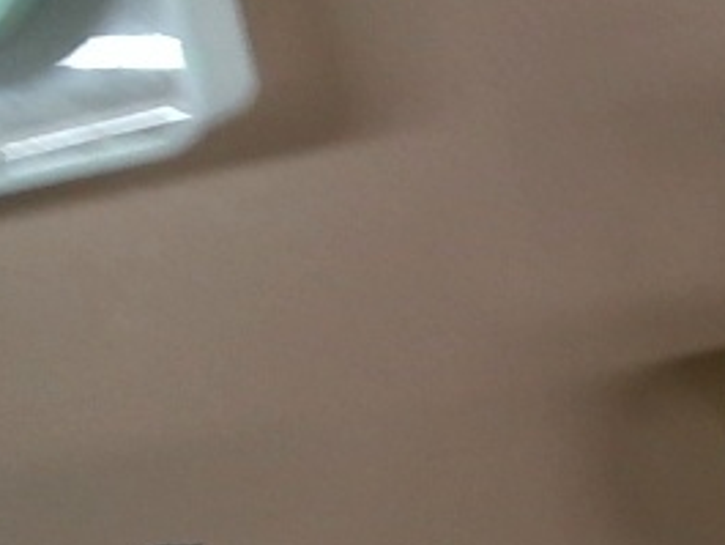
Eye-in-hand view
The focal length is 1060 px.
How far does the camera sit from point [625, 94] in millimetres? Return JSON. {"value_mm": 350}
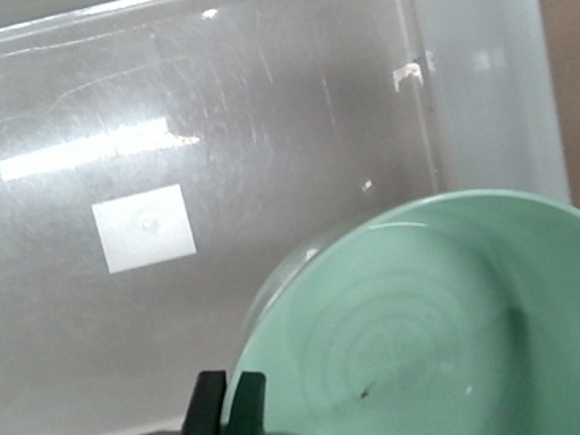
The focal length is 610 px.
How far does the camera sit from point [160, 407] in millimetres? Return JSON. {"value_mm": 319}
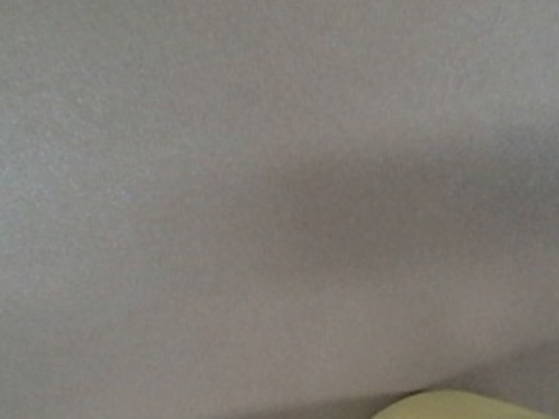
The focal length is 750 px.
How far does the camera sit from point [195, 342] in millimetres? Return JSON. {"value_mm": 191}
